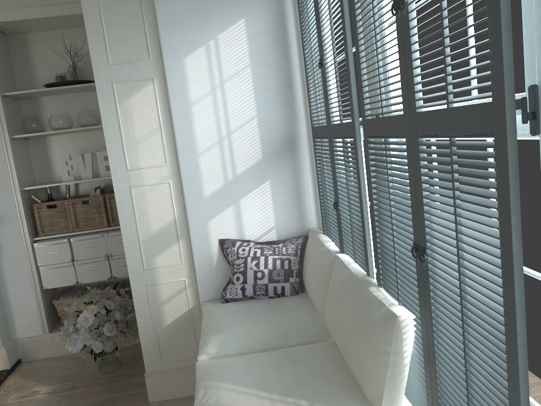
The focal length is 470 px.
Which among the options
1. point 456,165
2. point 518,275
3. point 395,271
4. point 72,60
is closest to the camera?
point 518,275

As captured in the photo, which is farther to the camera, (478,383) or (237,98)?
(237,98)

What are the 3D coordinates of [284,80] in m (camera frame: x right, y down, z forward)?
(0.08, -0.72, 2.75)

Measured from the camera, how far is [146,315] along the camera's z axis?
9.48 ft

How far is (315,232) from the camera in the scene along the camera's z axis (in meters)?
2.75

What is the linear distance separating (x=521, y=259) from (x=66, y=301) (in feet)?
12.0

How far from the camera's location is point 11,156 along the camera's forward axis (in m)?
3.59

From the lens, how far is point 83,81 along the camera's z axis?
3.67 meters

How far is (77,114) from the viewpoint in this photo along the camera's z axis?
147 inches

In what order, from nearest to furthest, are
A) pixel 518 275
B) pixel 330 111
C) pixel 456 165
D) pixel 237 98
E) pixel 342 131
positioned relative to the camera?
1. pixel 518 275
2. pixel 456 165
3. pixel 342 131
4. pixel 330 111
5. pixel 237 98

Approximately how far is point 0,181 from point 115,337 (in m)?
1.55

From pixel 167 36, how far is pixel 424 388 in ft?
7.24

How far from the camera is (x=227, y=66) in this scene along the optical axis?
2708 millimetres

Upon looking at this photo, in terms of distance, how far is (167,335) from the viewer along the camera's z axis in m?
2.92

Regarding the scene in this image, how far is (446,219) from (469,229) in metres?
0.08

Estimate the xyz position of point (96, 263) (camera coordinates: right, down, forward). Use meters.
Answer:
(-1.39, 0.48, 3.75)

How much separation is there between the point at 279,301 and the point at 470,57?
1914mm

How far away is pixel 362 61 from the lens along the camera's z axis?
162 centimetres

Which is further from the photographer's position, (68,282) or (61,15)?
(68,282)

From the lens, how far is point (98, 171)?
405 centimetres

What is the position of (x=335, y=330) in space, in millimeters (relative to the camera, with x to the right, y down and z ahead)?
(265, 519, 1915)

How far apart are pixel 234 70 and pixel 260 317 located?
55.1 inches

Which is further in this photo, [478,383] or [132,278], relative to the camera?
[132,278]
